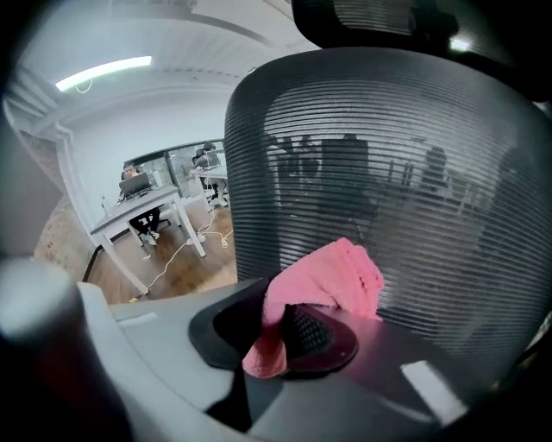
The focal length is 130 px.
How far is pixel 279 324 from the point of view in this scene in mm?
84

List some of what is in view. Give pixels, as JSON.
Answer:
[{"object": "cloth", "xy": [331, 277]}]

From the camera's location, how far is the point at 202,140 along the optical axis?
2614 mm

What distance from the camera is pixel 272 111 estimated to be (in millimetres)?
94

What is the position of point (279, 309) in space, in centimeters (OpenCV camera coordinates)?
(0.2, 6.7, 8.3)

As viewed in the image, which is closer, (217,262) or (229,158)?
(229,158)

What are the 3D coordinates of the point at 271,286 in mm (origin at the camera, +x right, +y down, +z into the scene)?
(-4, 53, 93)

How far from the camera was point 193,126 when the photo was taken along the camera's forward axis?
2.327 metres

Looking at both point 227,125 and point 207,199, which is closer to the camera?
point 227,125

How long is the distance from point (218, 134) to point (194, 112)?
803mm

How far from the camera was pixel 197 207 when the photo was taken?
2480 mm

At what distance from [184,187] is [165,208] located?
0.710 m

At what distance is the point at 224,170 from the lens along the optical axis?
147.2 centimetres

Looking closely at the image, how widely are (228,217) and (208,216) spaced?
43.4 cm

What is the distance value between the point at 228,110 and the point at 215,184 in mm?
2510

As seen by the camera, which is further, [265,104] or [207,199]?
[207,199]

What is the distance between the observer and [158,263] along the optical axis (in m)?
1.154

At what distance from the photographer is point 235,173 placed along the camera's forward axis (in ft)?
0.409
